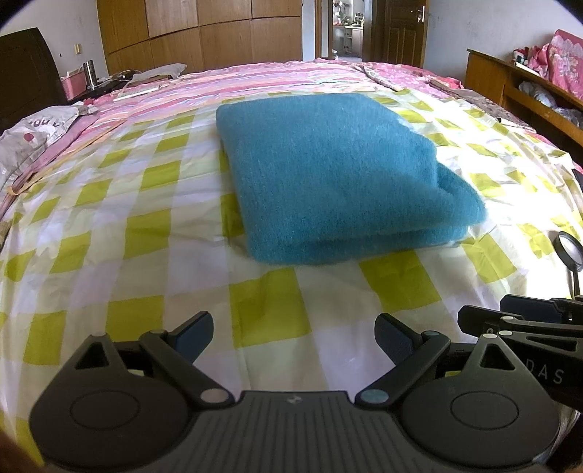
What's the camera depth reading for the yellow-and-white checked bedsheet seen at (138,233)? Give it in mm.
248 millimetres.
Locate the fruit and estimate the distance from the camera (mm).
Not in the image.
what depth is the surface at (176,229) at
Give it in mm.
249 millimetres.
Find the folded teal fleece garment. Give the pixel, then the depth in mm.
(328,174), 204 millimetres
